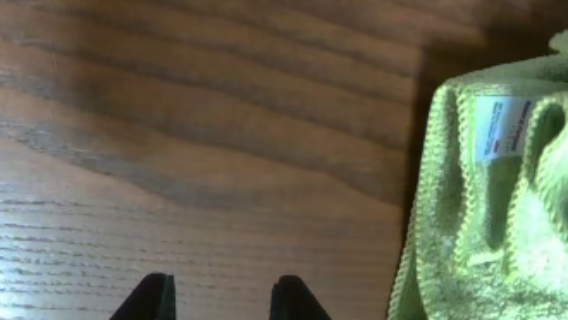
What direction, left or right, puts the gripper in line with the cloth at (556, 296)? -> right
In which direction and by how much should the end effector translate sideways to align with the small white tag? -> 0.083 m to the right
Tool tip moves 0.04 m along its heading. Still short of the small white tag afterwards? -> yes
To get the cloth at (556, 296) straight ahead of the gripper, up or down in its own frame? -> down
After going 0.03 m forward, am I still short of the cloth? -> yes
